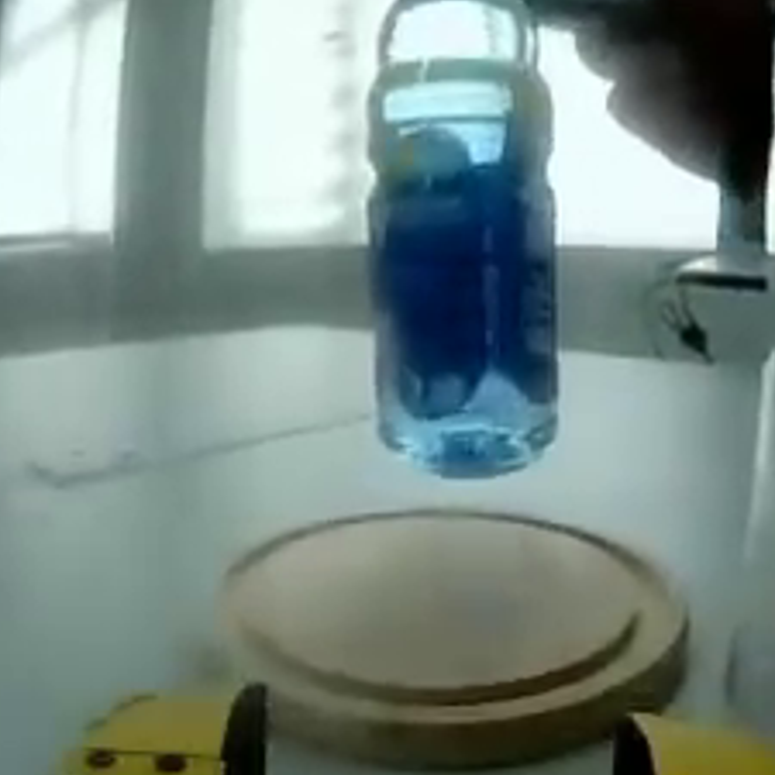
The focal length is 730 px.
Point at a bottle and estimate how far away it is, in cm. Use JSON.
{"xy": [459, 111], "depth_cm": 22.7}
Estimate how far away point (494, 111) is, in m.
0.228
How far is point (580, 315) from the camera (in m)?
1.424
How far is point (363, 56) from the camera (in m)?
1.697
